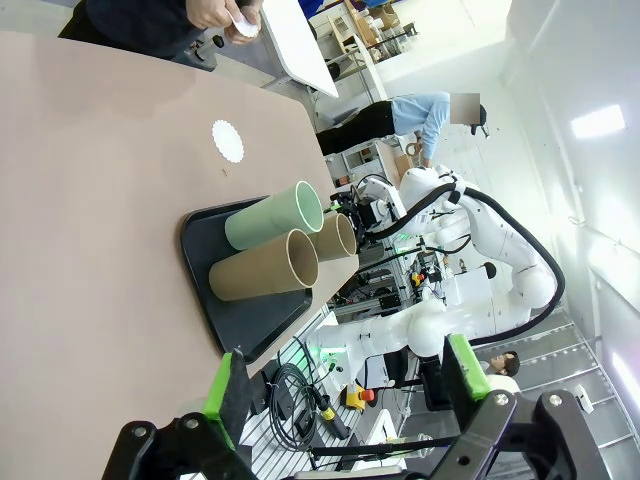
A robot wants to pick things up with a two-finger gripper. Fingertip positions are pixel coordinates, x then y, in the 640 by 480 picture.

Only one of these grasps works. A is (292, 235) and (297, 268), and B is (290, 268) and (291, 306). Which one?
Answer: B

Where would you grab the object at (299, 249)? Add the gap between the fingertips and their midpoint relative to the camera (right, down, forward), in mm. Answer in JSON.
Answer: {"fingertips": [[271, 233], [287, 295]], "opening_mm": 90, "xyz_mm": [-58, 29, 512]}

